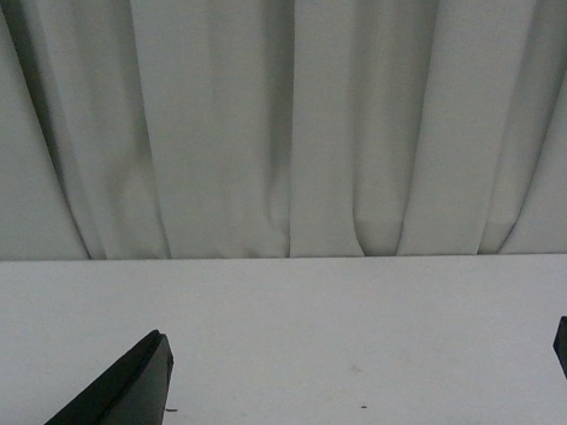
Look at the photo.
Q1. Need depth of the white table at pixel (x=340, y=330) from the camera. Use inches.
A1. Roughly 18.5 in.

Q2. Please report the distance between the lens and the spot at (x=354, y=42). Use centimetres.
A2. Roughly 43.2 cm.

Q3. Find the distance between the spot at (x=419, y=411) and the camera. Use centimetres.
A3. Roughly 38.3 cm.

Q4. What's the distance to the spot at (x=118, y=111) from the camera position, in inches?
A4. Roughly 19.1 in.

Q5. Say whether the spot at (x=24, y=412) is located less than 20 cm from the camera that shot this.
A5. No.

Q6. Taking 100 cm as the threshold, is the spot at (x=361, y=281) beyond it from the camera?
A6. No.

